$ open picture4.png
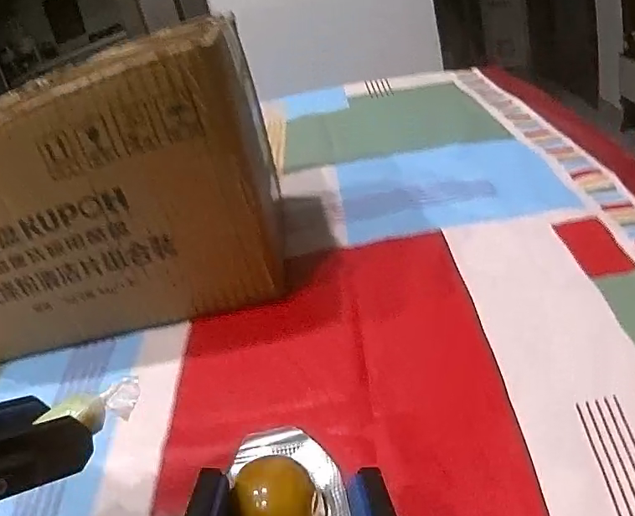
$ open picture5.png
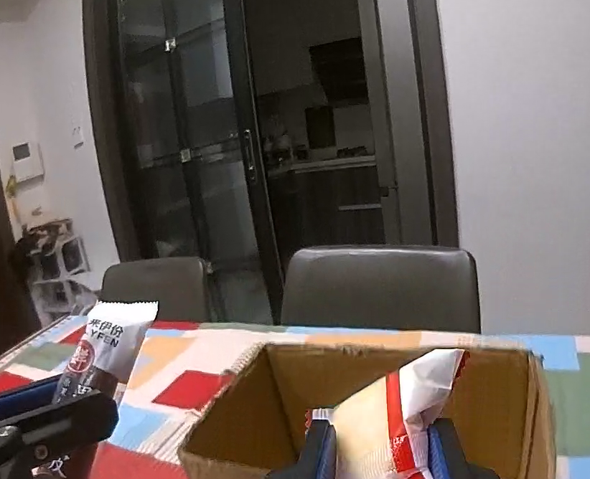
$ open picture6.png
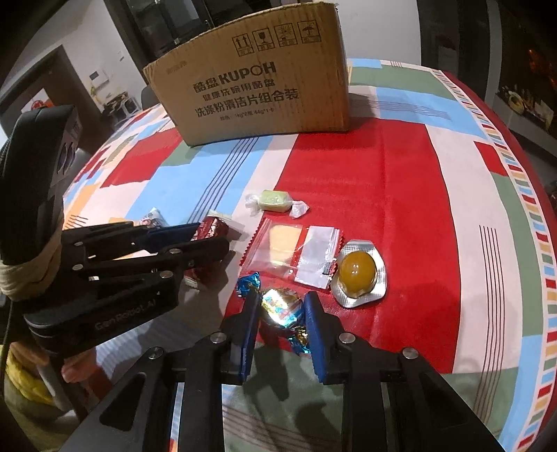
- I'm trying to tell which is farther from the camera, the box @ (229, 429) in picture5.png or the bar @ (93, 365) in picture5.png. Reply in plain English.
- Comparing the box @ (229, 429) in picture5.png with the bar @ (93, 365) in picture5.png, the object at greater depth is the box.
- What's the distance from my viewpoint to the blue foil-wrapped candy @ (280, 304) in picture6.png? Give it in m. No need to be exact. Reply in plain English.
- The camera is separated from the blue foil-wrapped candy @ (280, 304) in picture6.png by 0.11 m.
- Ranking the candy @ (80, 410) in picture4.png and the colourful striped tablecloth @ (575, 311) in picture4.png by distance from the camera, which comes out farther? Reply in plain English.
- As for the candy @ (80, 410) in picture4.png and the colourful striped tablecloth @ (575, 311) in picture4.png, the farther away is the colourful striped tablecloth.
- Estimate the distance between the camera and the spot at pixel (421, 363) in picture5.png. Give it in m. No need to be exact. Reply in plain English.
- The spot at pixel (421, 363) in picture5.png appears at a camera distance of 0.11 m.
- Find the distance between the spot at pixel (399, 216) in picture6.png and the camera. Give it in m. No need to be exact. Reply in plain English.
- The z-distance from the camera to the spot at pixel (399, 216) in picture6.png is 0.14 m.
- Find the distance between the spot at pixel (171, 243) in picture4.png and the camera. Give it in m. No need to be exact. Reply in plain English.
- The depth of the spot at pixel (171, 243) in picture4.png is 0.26 m.
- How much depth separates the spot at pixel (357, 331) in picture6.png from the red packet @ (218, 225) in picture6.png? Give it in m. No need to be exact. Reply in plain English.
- The front-to-back separation from the spot at pixel (357, 331) in picture6.png back to the red packet @ (218, 225) in picture6.png is 0.05 m.
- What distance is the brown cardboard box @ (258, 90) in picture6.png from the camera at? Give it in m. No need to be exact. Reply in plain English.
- The brown cardboard box @ (258, 90) in picture6.png is at a depth of 0.18 m.
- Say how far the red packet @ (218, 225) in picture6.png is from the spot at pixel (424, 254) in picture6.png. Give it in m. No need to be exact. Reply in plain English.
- The distance from the red packet @ (218, 225) in picture6.png to the spot at pixel (424, 254) in picture6.png is 0.15 m.
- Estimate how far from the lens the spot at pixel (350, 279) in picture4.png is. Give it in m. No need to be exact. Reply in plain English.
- The distance between the camera and the spot at pixel (350, 279) in picture4.png comes out to 0.30 m.
